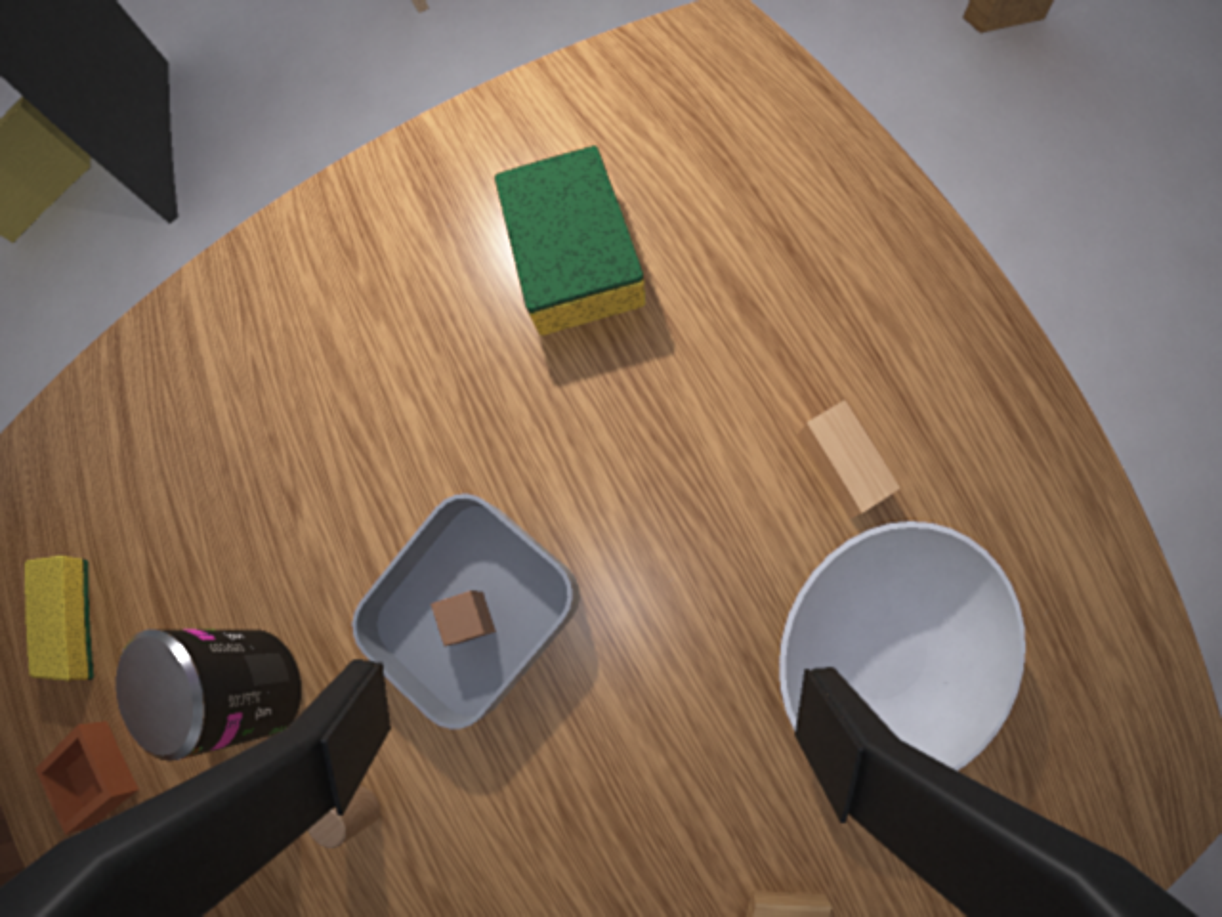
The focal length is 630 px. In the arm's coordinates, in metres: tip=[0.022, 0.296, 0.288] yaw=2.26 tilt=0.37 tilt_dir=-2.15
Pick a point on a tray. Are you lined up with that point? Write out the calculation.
Tray: pixel (451, 568)
Spot straight below the gripper: (640, 639)
Error right in the picture: about -0.116 m
Error up in the picture: about 0.039 m
Picture right, in the arm's axes = (cos(yaw), sin(yaw)) = (cos(2.26), sin(2.26)) = (-0.636, 0.772)
Picture up, in the arm's axes = (-sin(yaw), cos(yaw)) = (-0.772, -0.636)
Move = error right * picture right + error up * picture up = -0.116 * (-0.636, 0.772) + 0.039 * (-0.772, -0.636) = (0.044, -0.114) m
Goal = tip + move = (0.022, 0.296) + (0.044, -0.114) = (0.066, 0.182) m
Length of the move = sqrt(0.044^2 + (-0.114)^2) = 0.122 m
Lined up (within 0.02 m)? 0.122 >= 0.02, so no
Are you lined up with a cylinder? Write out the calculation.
Cylinder: pixel (348, 824)
Spot straight below the gripper: (640, 639)
Error right in the picture: about -0.164 m
Error up in the picture: about -0.119 m
Picture right, in the arm's axes = (cos(yaw), sin(yaw)) = (cos(2.26), sin(2.26)) = (-0.636, 0.772)
Picture up, in the arm's axes = (-sin(yaw), cos(yaw)) = (-0.772, -0.636)
Move = error right * picture right + error up * picture up = -0.164 * (-0.636, 0.772) + (-0.119) * (-0.772, -0.636) = (0.196, -0.051) m
Goal = tip + move = (0.022, 0.296) + (0.196, -0.051) = (0.218, 0.245) m
Length of the move = sqrt(0.196^2 + (-0.051)^2) = 0.203 m
Lined up (within 0.02 m)? 0.203 >= 0.02, so no
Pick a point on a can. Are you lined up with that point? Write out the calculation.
Can: pixel (205, 690)
Spot straight below the gripper: (640, 639)
Error right in the picture: about -0.221 m
Error up in the picture: about -0.040 m
Picture right, in the arm's axes = (cos(yaw), sin(yaw)) = (cos(2.26), sin(2.26)) = (-0.636, 0.772)
Picture up, in the arm's axes = (-sin(yaw), cos(yaw)) = (-0.772, -0.636)
Move = error right * picture right + error up * picture up = -0.221 * (-0.636, 0.772) + (-0.040) * (-0.772, -0.636) = (0.171, -0.145) m
Goal = tip + move = (0.022, 0.296) + (0.171, -0.145) = (0.193, 0.151) m
Length of the move = sqrt(0.171^2 + (-0.145)^2) = 0.224 m
Lined up (within 0.02 m)? 0.224 >= 0.02, so no
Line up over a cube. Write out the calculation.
Cube: pixel (463, 618)
Spot straight below the gripper: (640, 639)
Error right in the picture: about -0.098 m
Error up in the picture: about 0.010 m
Picture right, in the arm's axes = (cos(yaw), sin(yaw)) = (cos(2.26), sin(2.26)) = (-0.636, 0.772)
Picture up, in the arm's axes = (-sin(yaw), cos(yaw)) = (-0.772, -0.636)
Move = error right * picture right + error up * picture up = -0.098 * (-0.636, 0.772) + 0.010 * (-0.772, -0.636) = (0.055, -0.082) m
Goal = tip + move = (0.022, 0.296) + (0.055, -0.082) = (0.077, 0.214) m
Length of the move = sqrt(0.055^2 + (-0.082)^2) = 0.099 m
Lined up already (within 0.02 m)? 0.099 >= 0.02, so no
